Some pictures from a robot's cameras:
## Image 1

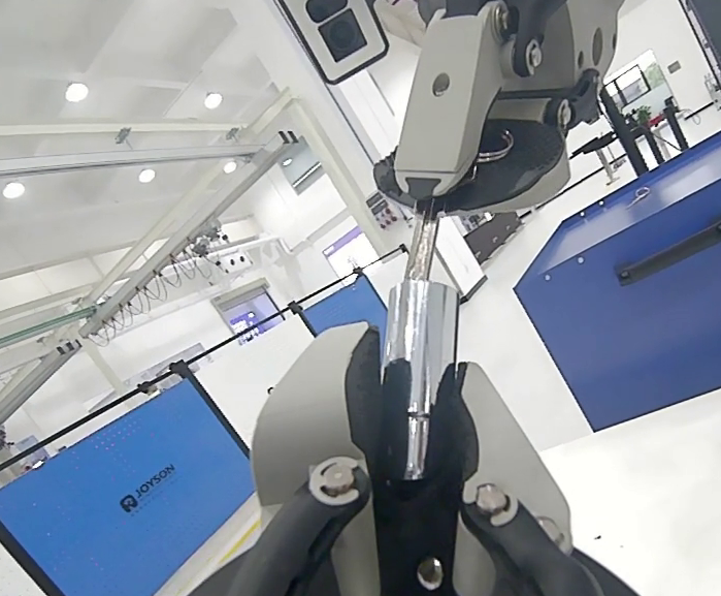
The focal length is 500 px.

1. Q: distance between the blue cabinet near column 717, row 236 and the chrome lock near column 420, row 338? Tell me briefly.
Estimated: 59 cm.
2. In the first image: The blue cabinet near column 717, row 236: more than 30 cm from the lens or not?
yep
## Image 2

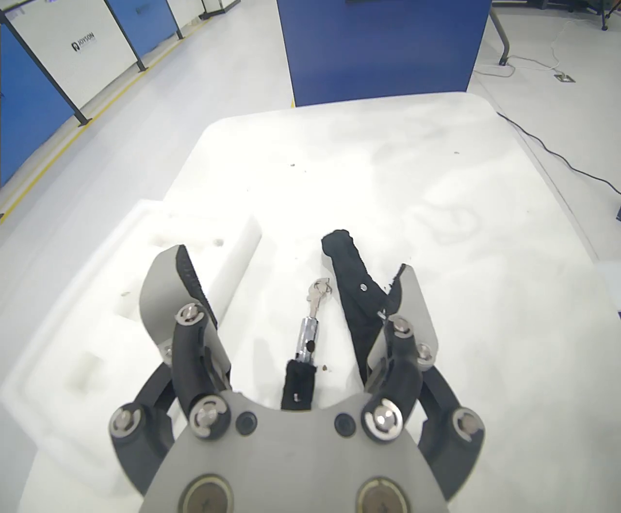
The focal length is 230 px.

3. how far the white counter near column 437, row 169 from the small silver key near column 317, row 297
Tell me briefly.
About 27 cm apart.
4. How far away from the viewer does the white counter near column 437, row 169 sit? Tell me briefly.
It's 34 cm away.
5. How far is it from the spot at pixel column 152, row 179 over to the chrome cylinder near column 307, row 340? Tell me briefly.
About 179 cm apart.
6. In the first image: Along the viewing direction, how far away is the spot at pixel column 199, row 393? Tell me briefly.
381 cm.
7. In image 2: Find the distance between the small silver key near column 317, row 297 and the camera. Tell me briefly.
Maybe 26 cm.
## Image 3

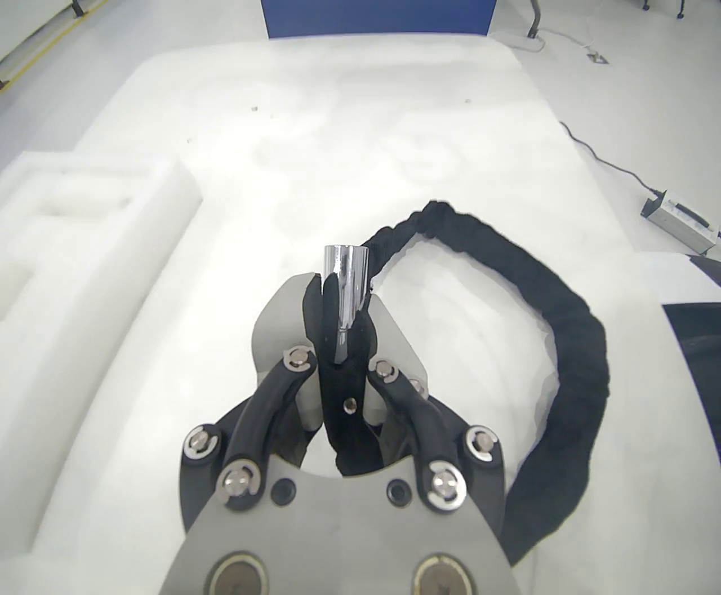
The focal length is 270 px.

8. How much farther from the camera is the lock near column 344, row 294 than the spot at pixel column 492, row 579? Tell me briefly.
Looks like 7 cm.
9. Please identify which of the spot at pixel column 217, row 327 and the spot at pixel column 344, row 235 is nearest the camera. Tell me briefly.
Closer: the spot at pixel column 217, row 327
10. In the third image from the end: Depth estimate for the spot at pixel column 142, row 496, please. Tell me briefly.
The spot at pixel column 142, row 496 sits about 327 cm away.
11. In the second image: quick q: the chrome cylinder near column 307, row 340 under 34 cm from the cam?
yep
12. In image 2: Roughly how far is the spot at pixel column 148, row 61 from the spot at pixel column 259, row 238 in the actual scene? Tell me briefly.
My estimate is 487 cm.
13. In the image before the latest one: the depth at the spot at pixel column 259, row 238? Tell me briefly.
Maybe 33 cm.
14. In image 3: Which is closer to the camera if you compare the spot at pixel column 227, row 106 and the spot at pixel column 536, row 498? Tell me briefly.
The spot at pixel column 536, row 498 is nearer.
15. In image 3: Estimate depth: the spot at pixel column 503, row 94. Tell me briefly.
It's roughly 33 cm from the lens.
